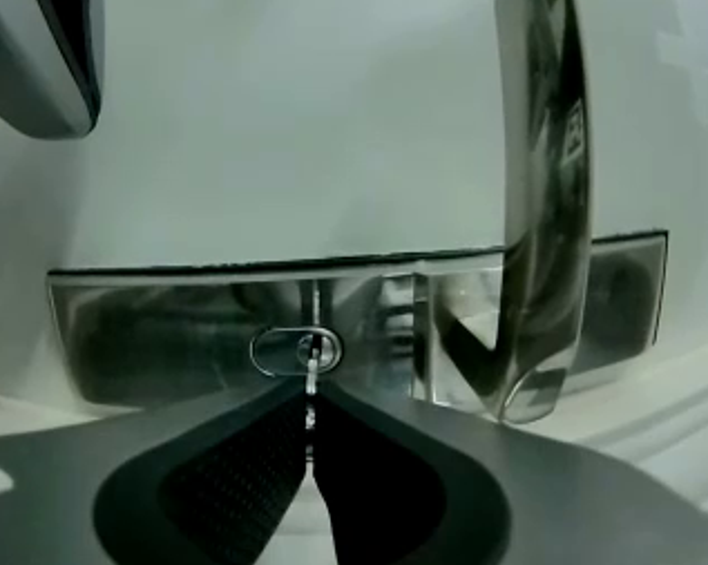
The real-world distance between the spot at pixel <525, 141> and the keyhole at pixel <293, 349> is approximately 5 in.
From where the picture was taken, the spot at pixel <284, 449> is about 4 in away.
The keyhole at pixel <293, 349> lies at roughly 6 in from the camera.
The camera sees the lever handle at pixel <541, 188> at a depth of 3 in.
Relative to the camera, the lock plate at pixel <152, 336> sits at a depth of 5 in.
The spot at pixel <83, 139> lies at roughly 5 in from the camera.
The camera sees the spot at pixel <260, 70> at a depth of 5 in.
